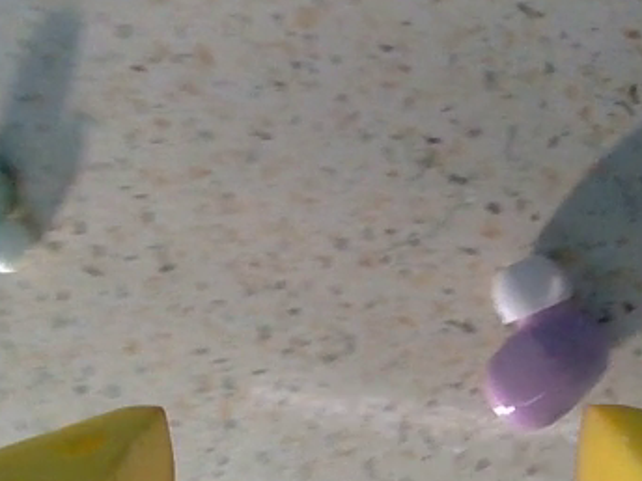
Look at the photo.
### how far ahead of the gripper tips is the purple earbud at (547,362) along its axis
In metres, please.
0.020 metres

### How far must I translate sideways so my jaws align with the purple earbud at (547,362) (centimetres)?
Right 2.7 centimetres

